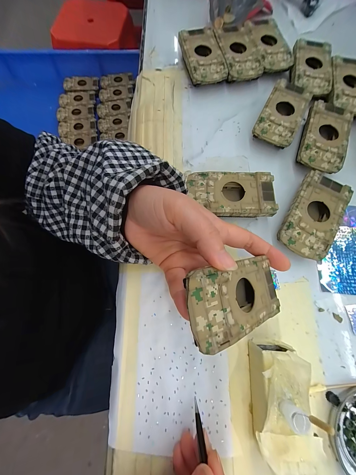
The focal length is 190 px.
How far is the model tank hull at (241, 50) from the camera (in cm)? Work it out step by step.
Edges: (231, 27), (247, 80)
True size ≈ 8.2 cm
Size in pixels = √((247 - 231)² + (80 - 27)²) = 55 px
Distance = focal length · true size / size in pixels = 190 · 8.2 / 55 = 28.3 cm
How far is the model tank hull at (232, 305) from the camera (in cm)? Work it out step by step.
Edges: (189, 325), (279, 301)
True size ≈ 6.8 cm
Size in pixels = √((279 - 189)² + (325 - 301)²) = 93 px
Distance = focal length · true size / size in pixels = 190 · 6.8 / 93 = 13.9 cm
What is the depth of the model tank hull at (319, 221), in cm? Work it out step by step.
Edges: (333, 180), (296, 254)
True size ≈ 9.2 cm
Size in pixels = √((333 - 296)² + (254 - 180)²) = 83 px
Distance = focal length · true size / size in pixels = 190 · 9.2 / 83 = 21.1 cm
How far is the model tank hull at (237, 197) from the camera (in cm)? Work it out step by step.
Edges: (188, 193), (274, 193)
True size ≈ 9.9 cm
Size in pixels = 274 - 188 = 86 px
Distance = focal length · true size / size in pixels = 190 · 9.9 / 86 = 21.9 cm
